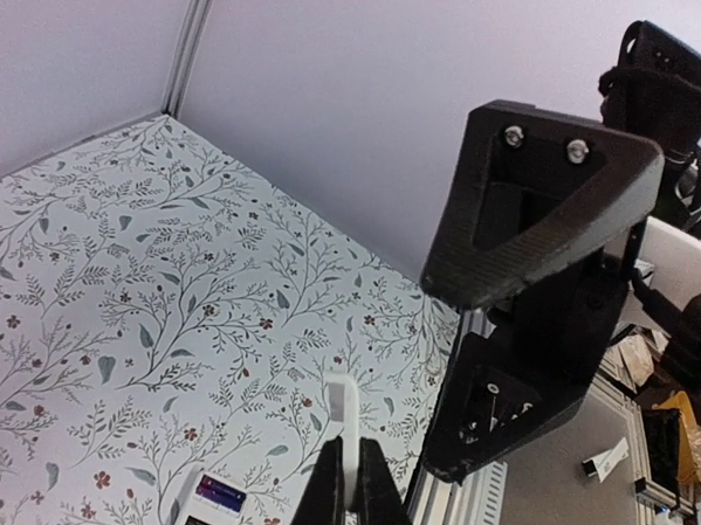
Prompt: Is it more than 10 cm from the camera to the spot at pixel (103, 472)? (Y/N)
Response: Y

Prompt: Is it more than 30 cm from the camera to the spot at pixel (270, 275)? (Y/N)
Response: Y

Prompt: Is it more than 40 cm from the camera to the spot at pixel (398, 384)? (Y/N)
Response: Y

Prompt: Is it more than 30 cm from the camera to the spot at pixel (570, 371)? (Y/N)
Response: N

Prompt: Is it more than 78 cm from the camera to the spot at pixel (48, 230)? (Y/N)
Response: N

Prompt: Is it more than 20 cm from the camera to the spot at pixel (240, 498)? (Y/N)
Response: Y

